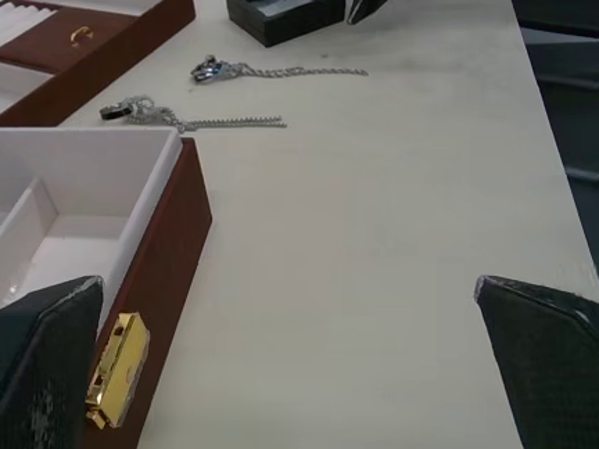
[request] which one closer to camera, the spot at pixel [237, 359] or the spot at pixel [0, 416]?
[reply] the spot at pixel [0, 416]
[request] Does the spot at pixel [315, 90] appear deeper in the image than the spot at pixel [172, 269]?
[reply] yes
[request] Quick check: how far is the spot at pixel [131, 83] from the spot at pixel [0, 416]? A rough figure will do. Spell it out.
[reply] three hundred fifty-two millimetres
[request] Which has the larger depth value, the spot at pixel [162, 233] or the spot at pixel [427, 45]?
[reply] the spot at pixel [427, 45]
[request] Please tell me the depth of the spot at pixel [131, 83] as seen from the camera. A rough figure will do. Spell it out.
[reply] three hundred seventy-seven millimetres
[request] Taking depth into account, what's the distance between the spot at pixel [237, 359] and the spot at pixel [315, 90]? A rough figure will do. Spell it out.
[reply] one hundred ninety-two millimetres
